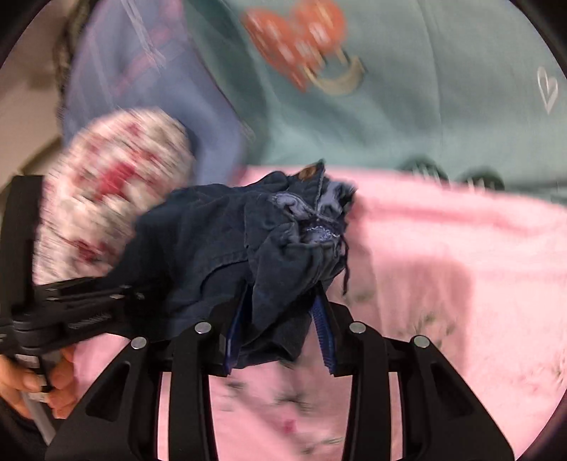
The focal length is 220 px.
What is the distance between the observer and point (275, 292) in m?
0.105

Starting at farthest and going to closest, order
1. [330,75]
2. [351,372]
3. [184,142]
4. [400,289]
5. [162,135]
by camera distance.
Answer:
[184,142]
[162,135]
[330,75]
[400,289]
[351,372]

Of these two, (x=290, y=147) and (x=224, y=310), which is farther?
(x=290, y=147)

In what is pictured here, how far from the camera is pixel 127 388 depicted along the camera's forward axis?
41mm

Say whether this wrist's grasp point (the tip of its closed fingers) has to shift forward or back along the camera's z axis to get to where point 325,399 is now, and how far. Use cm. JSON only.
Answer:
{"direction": "back", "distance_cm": 2.2}

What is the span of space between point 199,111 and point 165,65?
129 mm

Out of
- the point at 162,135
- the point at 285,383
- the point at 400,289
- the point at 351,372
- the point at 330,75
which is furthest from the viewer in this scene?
the point at 162,135

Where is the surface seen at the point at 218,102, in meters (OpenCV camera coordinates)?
(-0.085, -0.178, 0.254)

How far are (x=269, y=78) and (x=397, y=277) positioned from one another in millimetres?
309

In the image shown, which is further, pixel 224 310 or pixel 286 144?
pixel 286 144

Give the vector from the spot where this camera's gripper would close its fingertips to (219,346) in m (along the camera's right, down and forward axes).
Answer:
(-0.024, 0.006, -0.059)

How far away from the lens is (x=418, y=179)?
0.520 ft

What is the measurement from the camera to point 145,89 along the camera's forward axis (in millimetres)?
333

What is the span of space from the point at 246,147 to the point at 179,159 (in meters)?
0.111

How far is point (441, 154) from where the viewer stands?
0.615 feet

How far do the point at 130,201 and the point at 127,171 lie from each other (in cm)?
4.5

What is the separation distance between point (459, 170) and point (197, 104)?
36.2 cm

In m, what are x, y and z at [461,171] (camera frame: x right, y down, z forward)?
(0.197, -0.066, 0.169)

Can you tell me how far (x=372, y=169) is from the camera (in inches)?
9.86

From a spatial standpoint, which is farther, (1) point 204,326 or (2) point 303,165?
(2) point 303,165

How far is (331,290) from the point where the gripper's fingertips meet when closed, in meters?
0.055

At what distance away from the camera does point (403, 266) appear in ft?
0.512

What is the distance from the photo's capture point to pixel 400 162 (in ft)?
0.738

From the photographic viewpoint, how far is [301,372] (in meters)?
0.125

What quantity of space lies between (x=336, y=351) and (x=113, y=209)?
305 millimetres

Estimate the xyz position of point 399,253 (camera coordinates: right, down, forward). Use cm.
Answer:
(10.0, 1.9, 16.5)

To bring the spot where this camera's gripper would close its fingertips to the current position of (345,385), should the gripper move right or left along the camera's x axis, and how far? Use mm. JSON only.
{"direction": "right", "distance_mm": 40}
